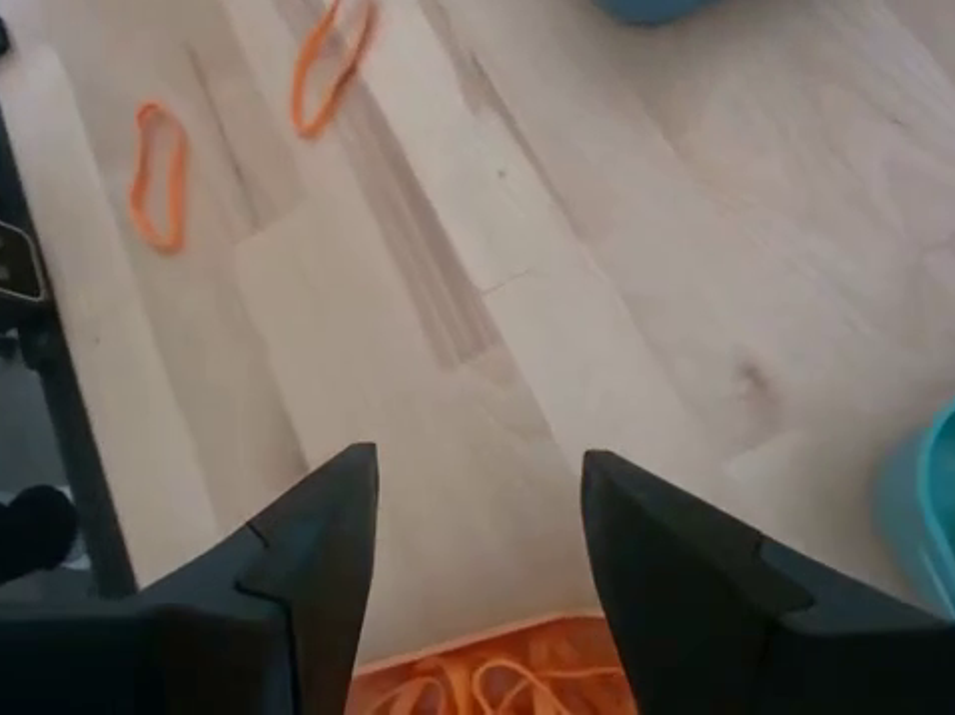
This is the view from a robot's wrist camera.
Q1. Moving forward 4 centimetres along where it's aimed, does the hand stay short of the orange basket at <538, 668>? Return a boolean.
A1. True

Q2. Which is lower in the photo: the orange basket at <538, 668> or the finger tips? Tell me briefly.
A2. The orange basket at <538, 668> is lower in the photo.

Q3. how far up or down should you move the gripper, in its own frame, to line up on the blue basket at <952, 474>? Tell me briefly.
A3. Move the gripper 5.0 centimetres down.

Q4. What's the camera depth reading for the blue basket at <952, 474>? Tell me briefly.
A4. I'd say 20.4 centimetres.

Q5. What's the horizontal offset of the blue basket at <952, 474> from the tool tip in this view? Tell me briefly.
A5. About 15.7 centimetres to the right.

